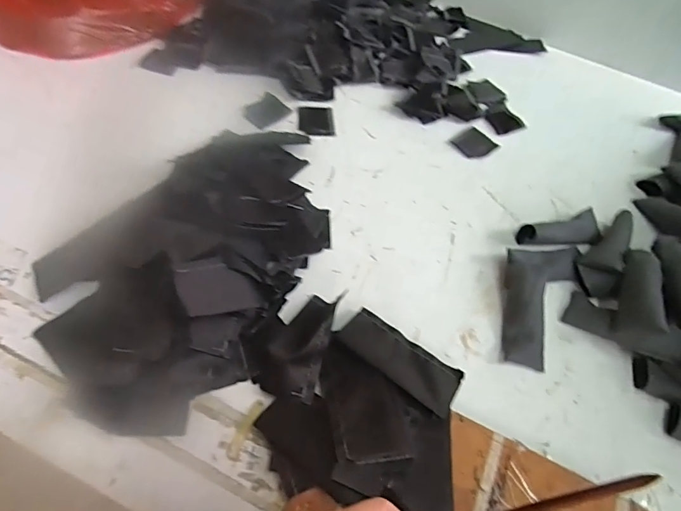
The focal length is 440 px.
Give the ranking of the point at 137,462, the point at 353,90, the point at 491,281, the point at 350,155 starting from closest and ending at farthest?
1. the point at 137,462
2. the point at 491,281
3. the point at 350,155
4. the point at 353,90

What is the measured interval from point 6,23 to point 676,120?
0.967 meters

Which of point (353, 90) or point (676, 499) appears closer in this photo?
point (676, 499)

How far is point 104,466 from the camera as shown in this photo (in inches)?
13.65

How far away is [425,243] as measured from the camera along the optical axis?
0.509 metres

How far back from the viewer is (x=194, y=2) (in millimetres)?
685

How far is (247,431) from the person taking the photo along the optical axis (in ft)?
1.226

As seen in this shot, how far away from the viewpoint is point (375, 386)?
1.268ft

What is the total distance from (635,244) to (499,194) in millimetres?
162

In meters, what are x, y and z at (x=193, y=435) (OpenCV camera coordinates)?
(-0.122, 0.149, 0.366)

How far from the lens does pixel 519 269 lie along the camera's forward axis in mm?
459

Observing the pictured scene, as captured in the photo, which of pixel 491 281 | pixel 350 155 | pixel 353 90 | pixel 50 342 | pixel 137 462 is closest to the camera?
pixel 137 462

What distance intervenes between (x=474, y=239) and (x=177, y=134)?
0.389m

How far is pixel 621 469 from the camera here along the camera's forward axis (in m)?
0.385

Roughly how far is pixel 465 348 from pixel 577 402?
0.113 meters

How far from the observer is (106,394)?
368mm

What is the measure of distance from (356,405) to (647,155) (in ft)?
1.870

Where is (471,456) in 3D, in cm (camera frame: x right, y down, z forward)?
(11.1, 17.0, 37.4)

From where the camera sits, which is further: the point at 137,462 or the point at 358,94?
the point at 358,94

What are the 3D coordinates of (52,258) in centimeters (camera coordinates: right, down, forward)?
(-28.3, 0.3, 43.4)

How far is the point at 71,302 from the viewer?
16.20 inches

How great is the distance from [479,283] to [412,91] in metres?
0.310

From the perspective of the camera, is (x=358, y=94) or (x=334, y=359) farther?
(x=358, y=94)
